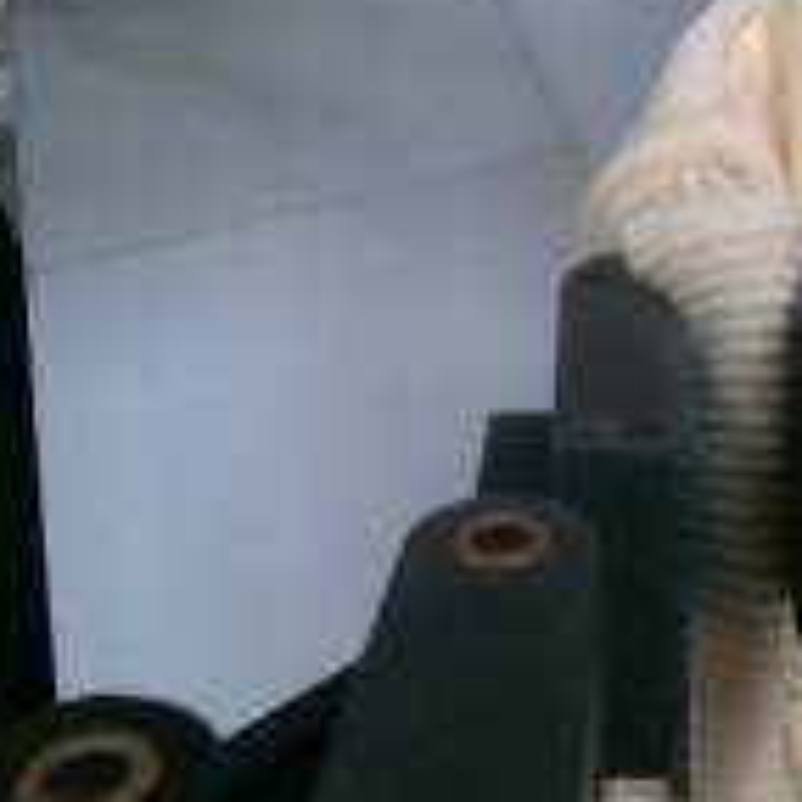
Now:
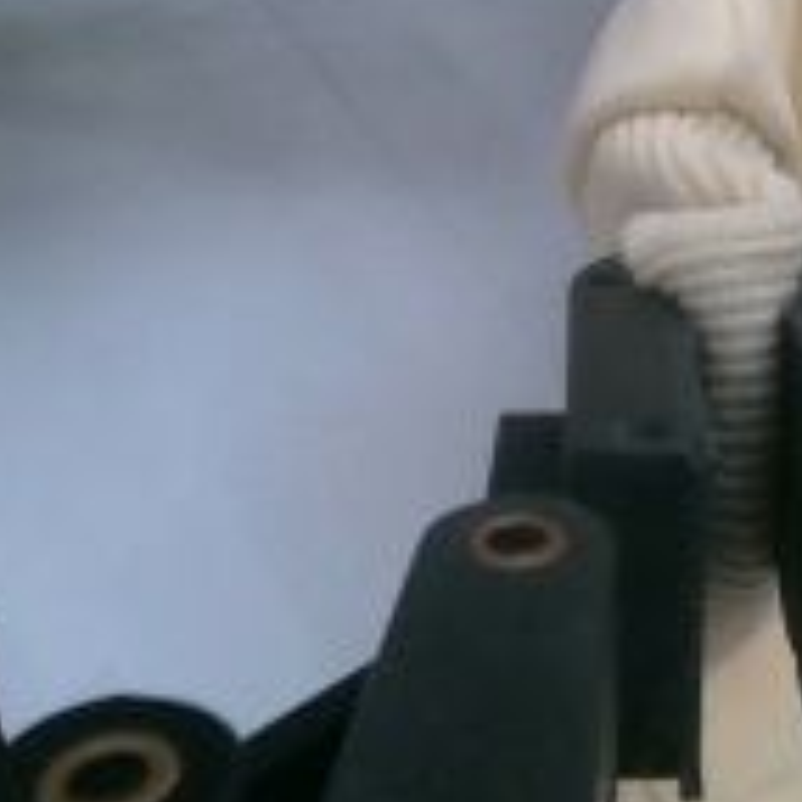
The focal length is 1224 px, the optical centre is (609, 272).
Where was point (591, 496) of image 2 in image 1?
on the gripper
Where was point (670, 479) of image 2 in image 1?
on the gripper
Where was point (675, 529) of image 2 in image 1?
on the gripper
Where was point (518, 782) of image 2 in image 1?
on the gripper
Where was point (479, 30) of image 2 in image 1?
out of view
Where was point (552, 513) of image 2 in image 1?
on the gripper
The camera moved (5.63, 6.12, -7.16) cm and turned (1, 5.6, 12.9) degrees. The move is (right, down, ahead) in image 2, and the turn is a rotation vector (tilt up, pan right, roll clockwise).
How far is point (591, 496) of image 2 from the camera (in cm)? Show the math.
Match in image 1: it moves with the camera, so can't triangulate
Estimated depth ~ 7.6 cm
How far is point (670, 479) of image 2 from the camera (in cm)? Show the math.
Match in image 1: it moves with the camera, so can't triangulate
Estimated depth ~ 7.6 cm
